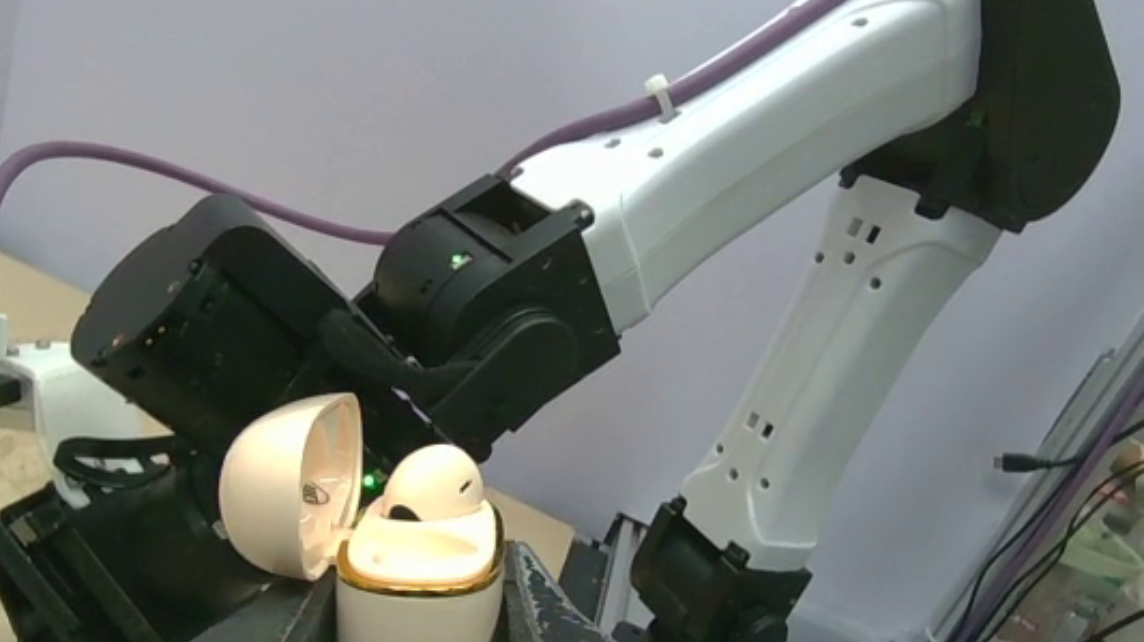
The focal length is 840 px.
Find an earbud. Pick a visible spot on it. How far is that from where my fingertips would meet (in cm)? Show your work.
Where the fingertips would meet: pixel (424, 564), depth ≈ 14.8 cm
Earbud: pixel (436, 484), depth ≈ 13.2 cm
Ahead = object depth − fingertip depth = 13.2 − 14.8 = -1.6 cm
Right of the fingertips ≈ 0.3 cm
Down from the fingertips ≈ -1.5 cm
Straight-line distance = √(ahead² + right² + down²) = √((-1.6)² + 0.3² + (-1.5)²) = 2.2 cm
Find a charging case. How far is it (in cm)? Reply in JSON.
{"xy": [417, 580], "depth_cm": 10.8}
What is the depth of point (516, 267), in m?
0.265
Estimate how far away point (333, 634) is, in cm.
11.2
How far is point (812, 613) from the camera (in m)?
0.752
